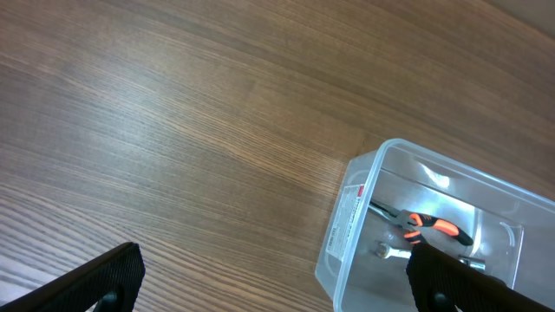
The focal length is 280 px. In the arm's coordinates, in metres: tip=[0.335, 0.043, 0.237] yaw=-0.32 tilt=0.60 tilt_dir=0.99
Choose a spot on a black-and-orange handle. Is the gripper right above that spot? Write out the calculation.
Black-and-orange handle: at (427, 221)
Where the gripper would land: (241, 208)
Gap right in the image ≈ 0.241 m
Gap up in the image ≈ -0.015 m
Image right, in the arm's axes = (cos(yaw), sin(yaw)) = (cos(-0.32), sin(-0.32)) = (0.949, -0.315)
Image up, in the arm's axes = (-sin(yaw), cos(yaw)) = (0.315, 0.949)
Move = gap right × image right + gap up × image up = 0.241 × (0.949, -0.315) + (-0.015) × (0.315, 0.949) = (0.224, -0.090) m
Target = tip + move = (0.335, 0.043) + (0.224, -0.090) = (0.559, -0.047) m
Distance to move = √(0.224² + (-0.090)²) = 0.241 m
Lined up (within 0.02 m)? 0.241 ≥ 0.02, so no
